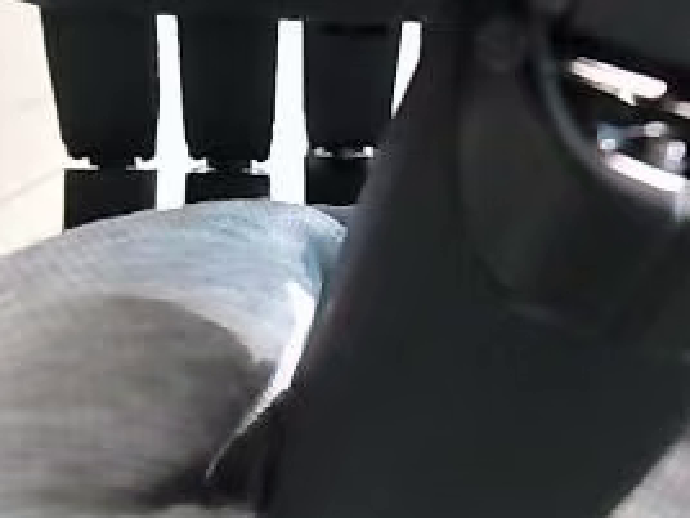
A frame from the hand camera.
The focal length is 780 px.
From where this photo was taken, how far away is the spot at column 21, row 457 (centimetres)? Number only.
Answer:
11.0
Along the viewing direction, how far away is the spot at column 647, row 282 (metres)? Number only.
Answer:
0.066
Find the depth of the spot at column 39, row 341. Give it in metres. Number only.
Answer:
0.112
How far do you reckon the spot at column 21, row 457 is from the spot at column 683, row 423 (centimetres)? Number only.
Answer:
8.7
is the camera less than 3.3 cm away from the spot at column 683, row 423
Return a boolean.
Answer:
false
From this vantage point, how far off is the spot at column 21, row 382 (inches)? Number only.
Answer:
4.4
